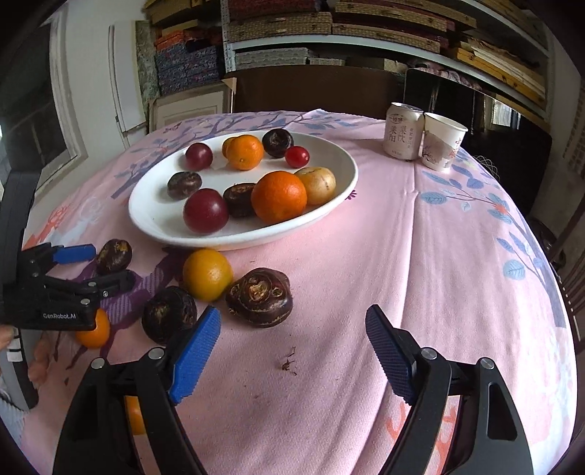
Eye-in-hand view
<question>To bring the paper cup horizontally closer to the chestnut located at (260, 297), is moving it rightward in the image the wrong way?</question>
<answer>Yes</answer>
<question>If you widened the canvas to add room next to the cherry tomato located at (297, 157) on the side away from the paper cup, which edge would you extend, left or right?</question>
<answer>Left</answer>
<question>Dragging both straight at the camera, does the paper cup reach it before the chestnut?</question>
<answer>No</answer>
